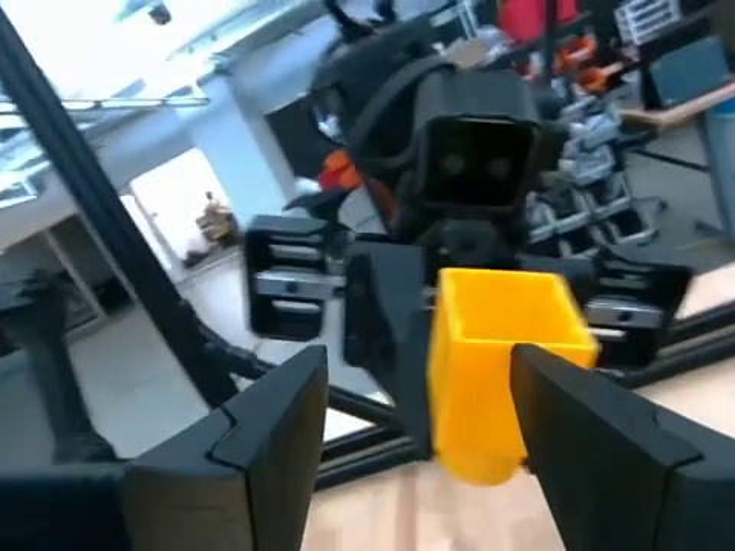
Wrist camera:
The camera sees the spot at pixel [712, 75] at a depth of 1.8 meters.
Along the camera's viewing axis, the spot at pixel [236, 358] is 0.6 meters out.
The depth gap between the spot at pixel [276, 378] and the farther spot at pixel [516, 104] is 0.1 meters.
